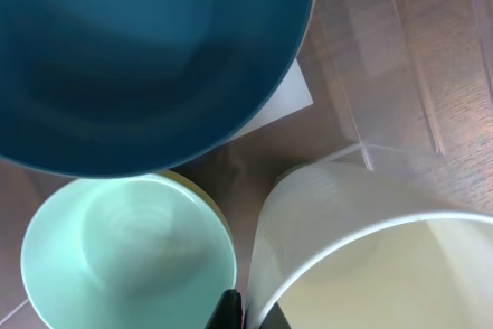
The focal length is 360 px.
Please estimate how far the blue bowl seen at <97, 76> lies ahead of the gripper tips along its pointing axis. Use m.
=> About 0.148 meters.
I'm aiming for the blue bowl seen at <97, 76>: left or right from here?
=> Left.
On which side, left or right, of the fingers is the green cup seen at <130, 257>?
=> Left.
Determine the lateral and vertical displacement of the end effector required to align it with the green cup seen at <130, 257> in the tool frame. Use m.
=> Left by 0.084 meters, then down by 0.087 meters.
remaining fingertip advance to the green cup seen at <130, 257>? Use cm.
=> About 13.1 centimeters.
